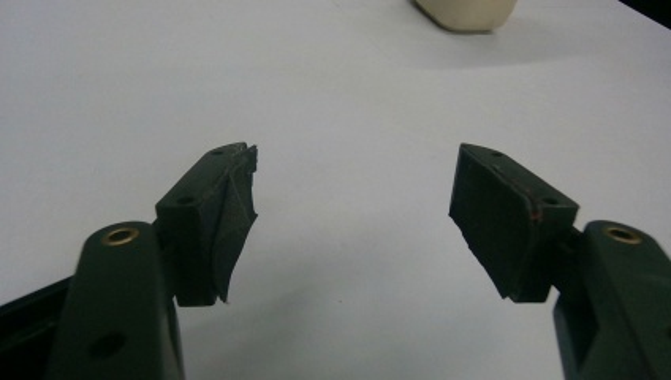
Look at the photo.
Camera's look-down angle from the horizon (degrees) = 49
